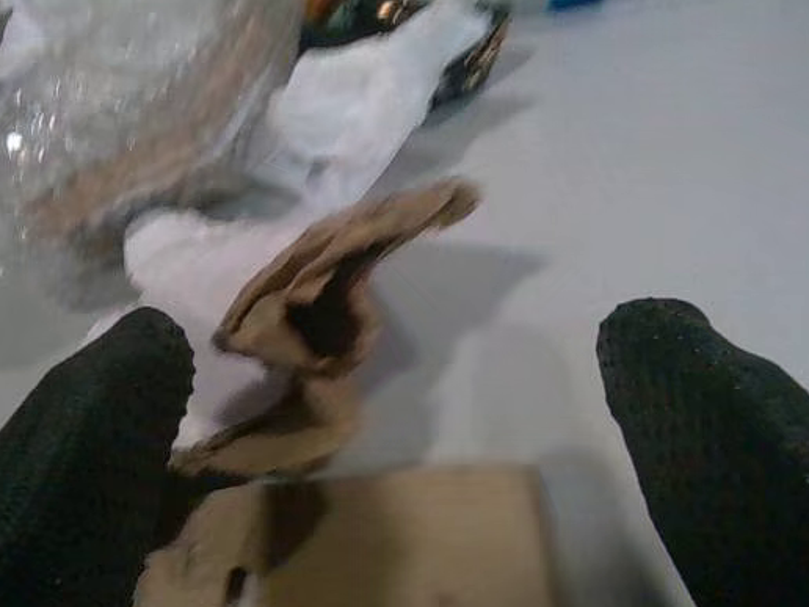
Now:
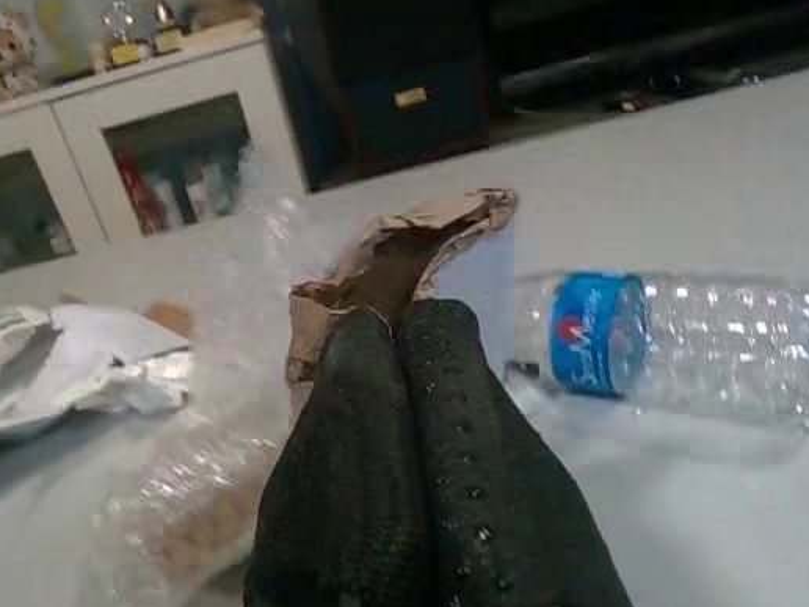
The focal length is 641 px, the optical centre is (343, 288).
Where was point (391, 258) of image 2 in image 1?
moved
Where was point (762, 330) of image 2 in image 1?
out of view
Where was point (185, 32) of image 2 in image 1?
out of view
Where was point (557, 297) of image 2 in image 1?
out of view
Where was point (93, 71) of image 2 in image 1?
out of view
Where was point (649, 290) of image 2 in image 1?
out of view
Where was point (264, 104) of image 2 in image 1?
out of view
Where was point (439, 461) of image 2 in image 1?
on the gripper
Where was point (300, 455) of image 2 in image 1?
on the gripper
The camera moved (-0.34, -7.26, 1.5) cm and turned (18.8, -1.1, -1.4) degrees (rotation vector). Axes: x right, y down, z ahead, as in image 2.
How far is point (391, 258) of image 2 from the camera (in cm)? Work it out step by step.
Match in image 1: it moved, so can't triangulate
Depth by eye: about 11.7 cm
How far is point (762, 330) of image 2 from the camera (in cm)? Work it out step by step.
Match in image 1: out of view, so can't triangulate
Depth by eye: about 23.7 cm
